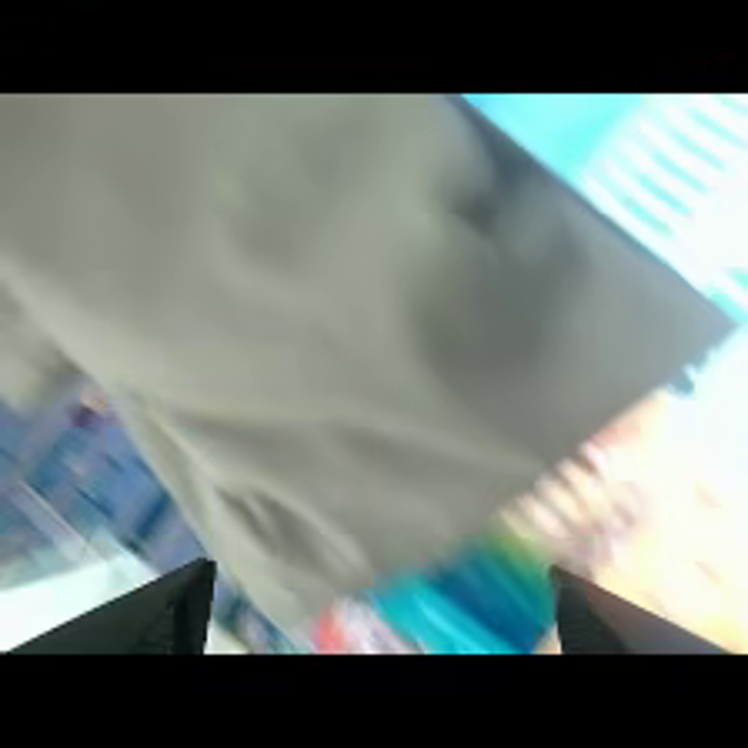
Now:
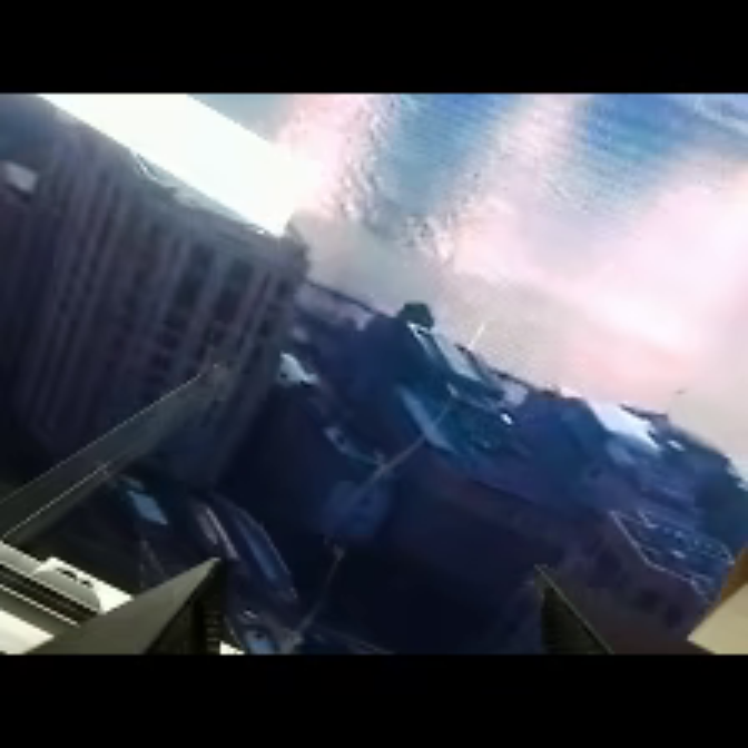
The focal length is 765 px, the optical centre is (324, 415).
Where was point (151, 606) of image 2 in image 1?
on the gripper
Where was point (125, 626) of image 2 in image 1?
on the gripper
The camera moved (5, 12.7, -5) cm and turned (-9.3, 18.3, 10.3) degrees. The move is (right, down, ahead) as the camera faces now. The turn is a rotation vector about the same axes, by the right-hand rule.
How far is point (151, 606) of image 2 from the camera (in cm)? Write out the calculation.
Same point in image 1: it moves with the camera, so can't triangulate
Depth: about 15.8 cm
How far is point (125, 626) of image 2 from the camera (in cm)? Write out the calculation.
Same point in image 1: it moves with the camera, so can't triangulate
Depth: about 14.6 cm
